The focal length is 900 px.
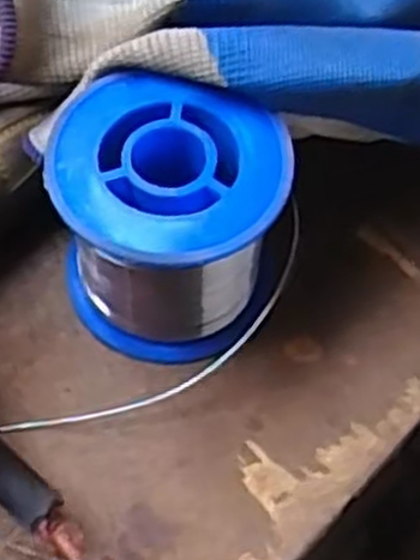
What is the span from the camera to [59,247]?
29.2cm

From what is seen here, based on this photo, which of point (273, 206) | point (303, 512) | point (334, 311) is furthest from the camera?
point (334, 311)

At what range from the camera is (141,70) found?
246mm

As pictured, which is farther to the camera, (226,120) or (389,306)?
(389,306)

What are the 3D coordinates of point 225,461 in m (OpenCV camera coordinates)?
(0.004, 0.051, 0.259)

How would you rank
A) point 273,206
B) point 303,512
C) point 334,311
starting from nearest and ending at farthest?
1. point 273,206
2. point 303,512
3. point 334,311

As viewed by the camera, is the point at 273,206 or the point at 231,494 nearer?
the point at 273,206

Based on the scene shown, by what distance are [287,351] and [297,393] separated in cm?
1.4

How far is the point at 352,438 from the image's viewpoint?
0.863ft

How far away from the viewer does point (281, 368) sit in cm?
27.3

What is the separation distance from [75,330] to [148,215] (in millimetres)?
66

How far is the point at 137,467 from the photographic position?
0.258 meters

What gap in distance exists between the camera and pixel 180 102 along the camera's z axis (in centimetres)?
24.5

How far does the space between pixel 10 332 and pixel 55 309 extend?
16 mm

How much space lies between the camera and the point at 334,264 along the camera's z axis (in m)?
0.295

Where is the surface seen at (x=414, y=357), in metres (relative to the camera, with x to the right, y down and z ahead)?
(0.061, 0.023, 0.276)

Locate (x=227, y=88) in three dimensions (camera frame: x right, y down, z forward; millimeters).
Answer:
(5, -52, 239)

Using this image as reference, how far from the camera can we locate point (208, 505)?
25.3 centimetres

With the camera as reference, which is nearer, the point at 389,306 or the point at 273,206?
the point at 273,206

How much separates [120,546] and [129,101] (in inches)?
4.76

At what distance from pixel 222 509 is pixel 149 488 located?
0.069ft

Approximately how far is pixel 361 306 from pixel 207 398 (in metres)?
0.058

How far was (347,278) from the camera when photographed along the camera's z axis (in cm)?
29.2
